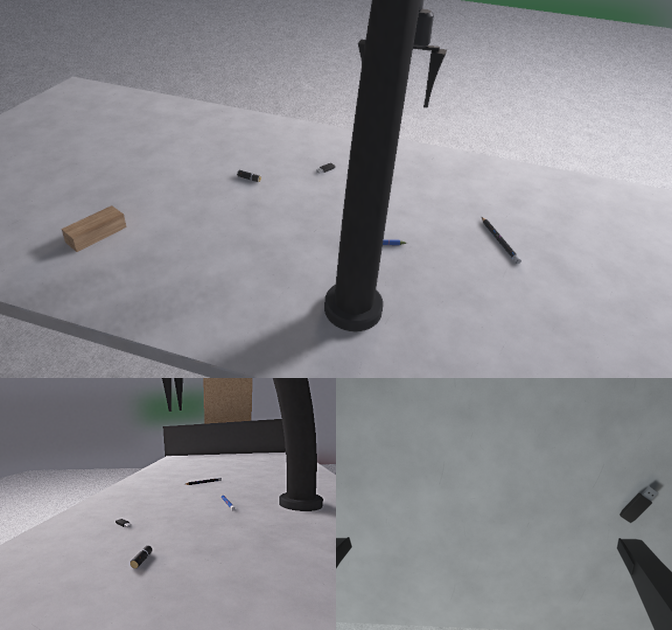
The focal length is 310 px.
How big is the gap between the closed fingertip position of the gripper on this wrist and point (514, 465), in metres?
0.231

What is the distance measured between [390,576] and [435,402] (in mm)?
238

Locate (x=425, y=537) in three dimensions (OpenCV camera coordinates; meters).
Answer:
(-0.096, 0.042, 0.382)

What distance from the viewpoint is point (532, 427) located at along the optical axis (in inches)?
12.45

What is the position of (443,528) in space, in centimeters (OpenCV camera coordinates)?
(-7.3, 3.0, 37.5)

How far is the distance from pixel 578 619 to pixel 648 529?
0.160 metres

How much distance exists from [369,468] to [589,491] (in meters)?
0.245

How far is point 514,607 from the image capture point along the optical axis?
42.6cm

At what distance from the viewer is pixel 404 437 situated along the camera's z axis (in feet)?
1.073

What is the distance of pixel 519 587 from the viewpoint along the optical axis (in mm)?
410

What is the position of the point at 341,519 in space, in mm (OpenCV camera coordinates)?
(-197, 19, 376)

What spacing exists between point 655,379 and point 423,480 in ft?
0.834

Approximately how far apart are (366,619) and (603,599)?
13.14 inches

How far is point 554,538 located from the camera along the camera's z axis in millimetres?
374

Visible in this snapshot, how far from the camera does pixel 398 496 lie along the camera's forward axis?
0.359 m

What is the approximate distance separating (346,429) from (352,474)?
5.0cm

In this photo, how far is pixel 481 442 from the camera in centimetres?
32.6

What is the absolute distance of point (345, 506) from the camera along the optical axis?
36.8 cm

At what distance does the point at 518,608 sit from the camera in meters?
0.426
